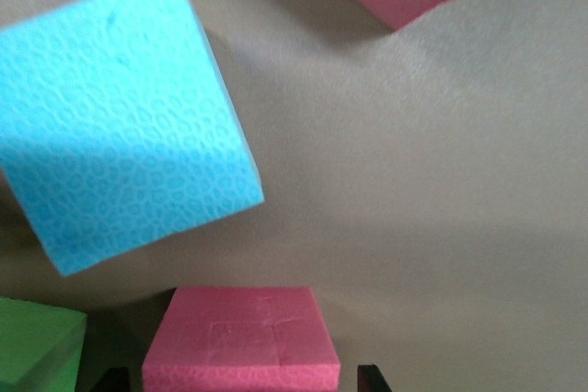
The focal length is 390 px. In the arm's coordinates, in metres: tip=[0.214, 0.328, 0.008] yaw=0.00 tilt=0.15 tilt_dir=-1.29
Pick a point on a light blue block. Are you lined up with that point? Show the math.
Light blue block: pixel (95, 99)
Spot straight below the gripper: (244, 371)
Gap right in the picture ≈ -0.032 m
Gap up in the picture ≈ 0.107 m
Picture right, in the arm's axes = (cos(yaw), sin(yaw)) = (cos(0.00), sin(0.00)) = (1.000, 0.000)
Picture up, in the arm's axes = (-sin(yaw), cos(yaw)) = (0.000, 1.000)
Move = gap right · picture right + gap up · picture up = -0.032 · (1.000, 0.000) + 0.107 · (0.000, 1.000) = (-0.032, 0.107) m
Goal = tip + move = (0.214, 0.328) + (-0.032, 0.107) = (0.182, 0.435) m
Distance to move = √((-0.032)² + 0.107²) = 0.112 m
Lined up (within 0.02 m)? 0.112 ≥ 0.02, so no
